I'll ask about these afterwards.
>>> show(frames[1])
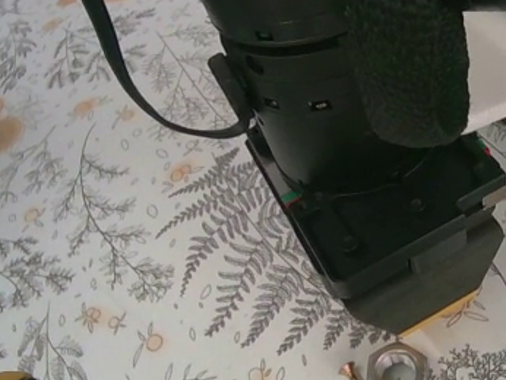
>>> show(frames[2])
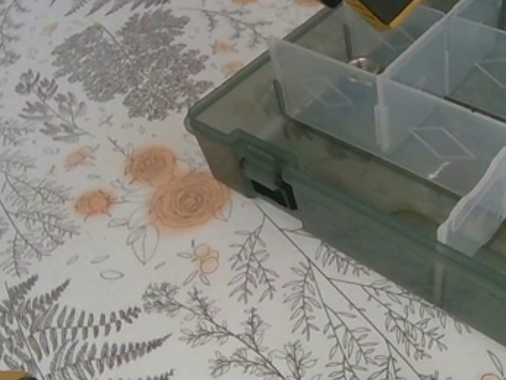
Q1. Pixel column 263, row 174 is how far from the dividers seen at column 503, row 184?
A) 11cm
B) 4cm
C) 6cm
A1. A)

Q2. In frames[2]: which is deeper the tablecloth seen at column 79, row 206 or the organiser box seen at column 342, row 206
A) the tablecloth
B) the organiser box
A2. A)

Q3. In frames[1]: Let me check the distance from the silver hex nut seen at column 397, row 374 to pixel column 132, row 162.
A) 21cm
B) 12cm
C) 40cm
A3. A)

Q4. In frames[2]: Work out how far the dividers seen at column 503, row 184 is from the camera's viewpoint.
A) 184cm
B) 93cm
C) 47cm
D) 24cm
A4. D)

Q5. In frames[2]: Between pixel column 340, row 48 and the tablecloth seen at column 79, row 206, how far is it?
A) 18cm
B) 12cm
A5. A)

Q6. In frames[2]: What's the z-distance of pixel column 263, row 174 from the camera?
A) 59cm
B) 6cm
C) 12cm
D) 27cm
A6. D)

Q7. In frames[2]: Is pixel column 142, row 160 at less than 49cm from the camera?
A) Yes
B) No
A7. A)

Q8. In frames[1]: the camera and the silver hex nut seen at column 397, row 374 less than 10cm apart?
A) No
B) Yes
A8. A)

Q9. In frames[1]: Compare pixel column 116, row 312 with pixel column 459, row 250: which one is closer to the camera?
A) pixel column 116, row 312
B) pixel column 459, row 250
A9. B)

